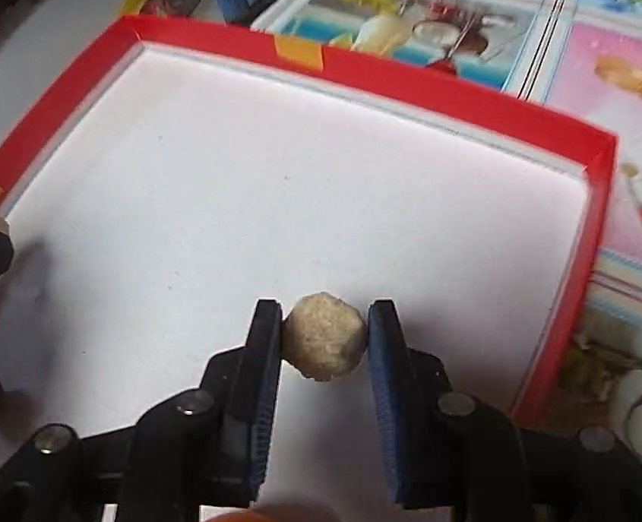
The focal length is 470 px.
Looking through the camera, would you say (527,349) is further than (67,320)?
No

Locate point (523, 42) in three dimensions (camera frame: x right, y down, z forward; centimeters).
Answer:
(10.2, -10.6, 19.7)

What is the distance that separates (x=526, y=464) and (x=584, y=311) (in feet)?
0.290

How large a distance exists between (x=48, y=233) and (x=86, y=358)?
7.3 centimetres

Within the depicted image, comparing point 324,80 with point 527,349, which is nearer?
point 527,349

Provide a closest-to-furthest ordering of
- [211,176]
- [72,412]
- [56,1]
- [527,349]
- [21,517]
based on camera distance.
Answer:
1. [21,517]
2. [527,349]
3. [72,412]
4. [211,176]
5. [56,1]

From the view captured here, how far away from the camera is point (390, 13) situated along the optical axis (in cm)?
22.6

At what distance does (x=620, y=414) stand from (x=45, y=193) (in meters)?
0.268

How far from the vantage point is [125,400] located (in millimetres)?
154

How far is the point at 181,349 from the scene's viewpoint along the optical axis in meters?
0.159

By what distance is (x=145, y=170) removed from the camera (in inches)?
7.92

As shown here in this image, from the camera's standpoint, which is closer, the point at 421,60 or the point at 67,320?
the point at 67,320

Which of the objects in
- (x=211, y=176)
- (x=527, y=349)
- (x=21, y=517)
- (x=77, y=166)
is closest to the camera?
(x=21, y=517)

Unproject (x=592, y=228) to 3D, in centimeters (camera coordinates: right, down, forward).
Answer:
(8.5, -0.8, 12.9)

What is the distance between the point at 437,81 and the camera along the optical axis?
159 millimetres

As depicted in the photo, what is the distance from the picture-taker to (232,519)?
0.115 m

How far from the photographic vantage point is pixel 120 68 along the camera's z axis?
0.788ft

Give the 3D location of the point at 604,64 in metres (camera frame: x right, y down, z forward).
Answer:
(0.136, -0.089, 0.178)

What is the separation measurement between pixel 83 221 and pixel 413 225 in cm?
14.7

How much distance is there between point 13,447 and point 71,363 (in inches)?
1.96

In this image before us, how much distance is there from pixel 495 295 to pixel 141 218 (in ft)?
0.470

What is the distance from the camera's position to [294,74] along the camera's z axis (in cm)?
19.6

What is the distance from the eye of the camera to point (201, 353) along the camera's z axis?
15.7cm
